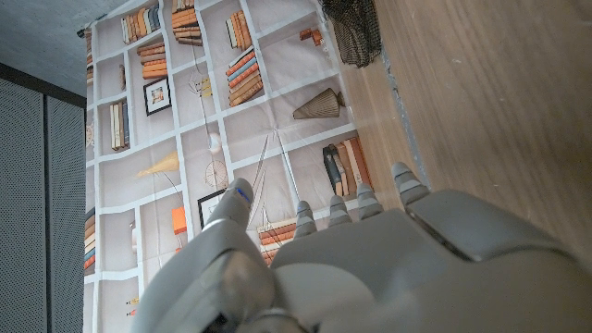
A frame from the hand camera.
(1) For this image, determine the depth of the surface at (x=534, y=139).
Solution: 4.1 in.
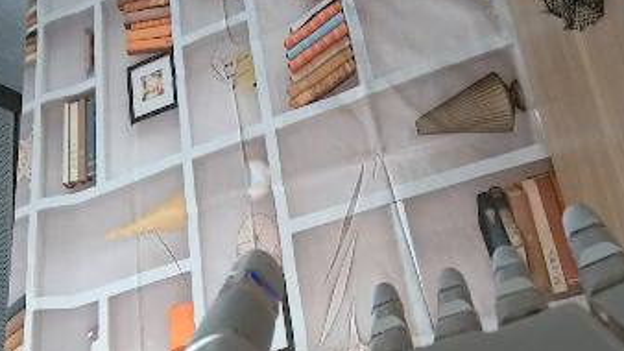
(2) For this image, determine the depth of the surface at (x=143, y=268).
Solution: 24.8 in.
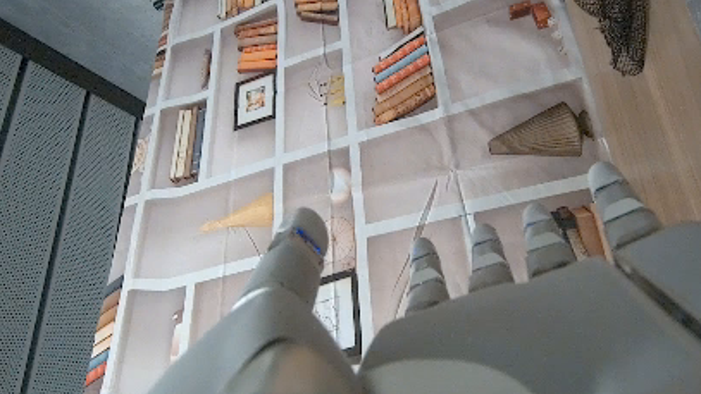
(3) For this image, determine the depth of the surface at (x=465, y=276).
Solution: 18.7 in.
